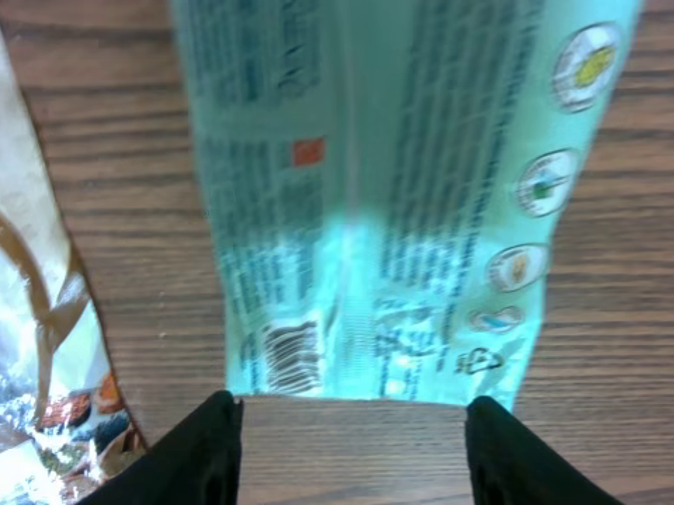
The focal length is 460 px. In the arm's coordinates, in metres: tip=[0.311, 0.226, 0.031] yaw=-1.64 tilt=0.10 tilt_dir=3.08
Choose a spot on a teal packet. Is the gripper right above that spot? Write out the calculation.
Teal packet: at (398, 114)
Going straight down, the gripper lands at: (364, 322)
Offset right in the picture ≈ 0.007 m
Offset up in the picture ≈ 0.054 m
Picture right, in the arm's axes = (cos(yaw), sin(yaw)) = (cos(-1.64), sin(-1.64)) = (-0.069, -0.998)
Picture up, in the arm's axes = (-sin(yaw), cos(yaw)) = (0.998, -0.069)
Move = offset right × picture right + offset up × picture up = 0.007 × (-0.069, -0.998) + 0.054 × (0.998, -0.069) = (0.053, -0.011) m
Target = tip + move = (0.311, 0.226) + (0.053, -0.011) = (0.364, 0.215) m
Length of the move = √(0.053² + (-0.011)²) = 0.054 m
Lined up (within 0.02 m)? 0.054 ≥ 0.02, so no
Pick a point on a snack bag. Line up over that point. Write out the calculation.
Snack bag: at (28, 436)
Going straight down, the gripper lands at: (364, 322)
Offset right in the picture ≈ -0.097 m
Offset up in the picture ≈ -0.035 m
Picture right, in the arm's axes = (cos(yaw), sin(yaw)) = (cos(-1.64), sin(-1.64)) = (-0.069, -0.998)
Picture up, in the arm's axes = (-sin(yaw), cos(yaw)) = (0.998, -0.069)
Move = offset right × picture right + offset up × picture up = -0.097 × (-0.069, -0.998) + (-0.035) × (0.998, -0.069) = (-0.028, 0.099) m
Target = tip + move = (0.311, 0.226) + (-0.028, 0.099) = (0.283, 0.325) m
Length of the move = √((-0.028)² + 0.099²) = 0.103 m
Lined up to begin with (within 0.02 m)? 0.103 ≥ 0.02, so no
